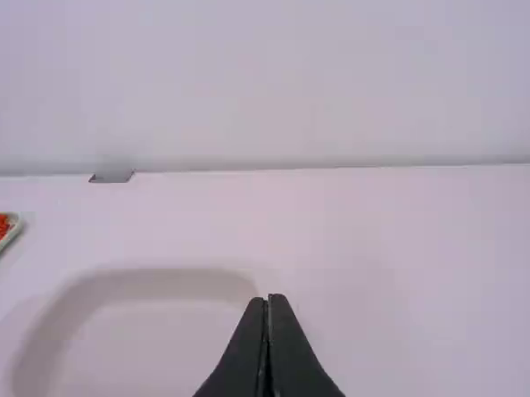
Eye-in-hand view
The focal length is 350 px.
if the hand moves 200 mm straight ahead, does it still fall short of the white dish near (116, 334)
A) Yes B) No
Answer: B)
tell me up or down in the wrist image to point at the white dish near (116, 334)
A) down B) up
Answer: A)
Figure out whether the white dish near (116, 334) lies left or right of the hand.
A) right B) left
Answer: B)
